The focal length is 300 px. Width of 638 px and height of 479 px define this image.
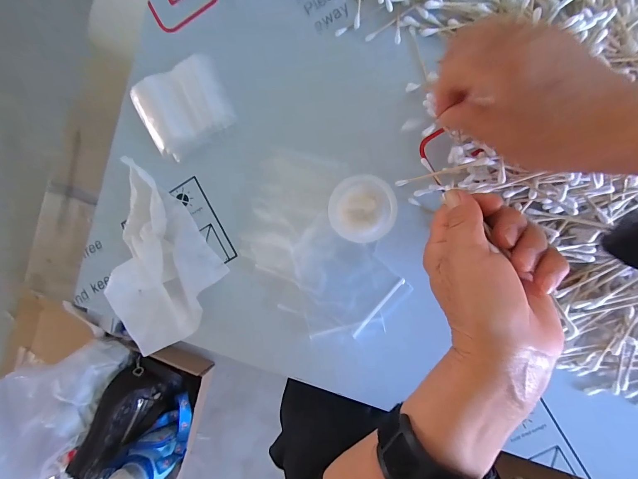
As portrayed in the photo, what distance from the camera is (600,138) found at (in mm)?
162

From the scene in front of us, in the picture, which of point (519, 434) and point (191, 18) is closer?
point (519, 434)

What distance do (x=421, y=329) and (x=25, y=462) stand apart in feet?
2.48

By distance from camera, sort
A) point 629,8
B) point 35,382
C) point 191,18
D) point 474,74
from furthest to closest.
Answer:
point 35,382, point 191,18, point 629,8, point 474,74

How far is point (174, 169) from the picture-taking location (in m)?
0.30

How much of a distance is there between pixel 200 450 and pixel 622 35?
40.75 inches

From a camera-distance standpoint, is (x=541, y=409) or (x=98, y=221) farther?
(x=98, y=221)

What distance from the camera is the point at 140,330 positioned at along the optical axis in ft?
0.91

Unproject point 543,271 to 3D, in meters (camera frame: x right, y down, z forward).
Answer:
(0.142, 0.020, 0.192)

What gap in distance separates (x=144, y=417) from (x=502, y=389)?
79.0cm

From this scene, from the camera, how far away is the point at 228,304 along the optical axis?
28.6 cm

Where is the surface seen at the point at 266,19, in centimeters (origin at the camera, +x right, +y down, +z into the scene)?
(-5.0, -21.0, 28.9)

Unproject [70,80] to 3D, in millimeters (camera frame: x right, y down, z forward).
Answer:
(-887, -566, 1079)

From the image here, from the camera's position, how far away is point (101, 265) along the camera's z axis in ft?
1.03

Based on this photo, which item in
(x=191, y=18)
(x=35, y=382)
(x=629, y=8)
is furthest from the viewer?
(x=35, y=382)

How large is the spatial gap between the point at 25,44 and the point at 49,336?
0.94 meters

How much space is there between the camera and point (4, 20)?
0.94 metres

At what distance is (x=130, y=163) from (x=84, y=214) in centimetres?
10.1

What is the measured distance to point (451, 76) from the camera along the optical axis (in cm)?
19.2

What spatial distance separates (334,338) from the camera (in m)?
0.27

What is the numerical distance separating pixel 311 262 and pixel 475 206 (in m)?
0.14

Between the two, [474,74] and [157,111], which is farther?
[157,111]

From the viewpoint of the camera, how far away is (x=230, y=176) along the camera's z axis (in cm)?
29.3
